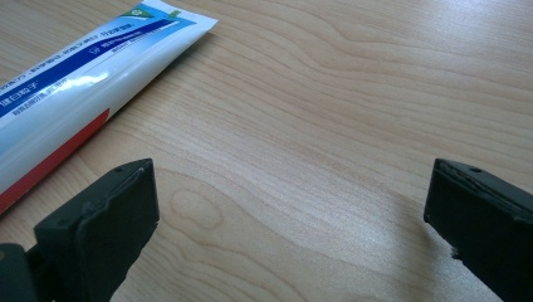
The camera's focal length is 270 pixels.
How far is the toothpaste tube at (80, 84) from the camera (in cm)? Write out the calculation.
Real size: about 3.9 cm
Edge pixels: (53, 54), (109, 117)
Apparent size = sqrt((109 - 53)^2 + (117 - 54)^2) = 84 px
Depth = focal length * real size / apparent size = 270 * 3.9 / 84 = 12.5 cm
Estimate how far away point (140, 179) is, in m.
0.077
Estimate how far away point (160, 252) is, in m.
0.106
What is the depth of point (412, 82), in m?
0.134
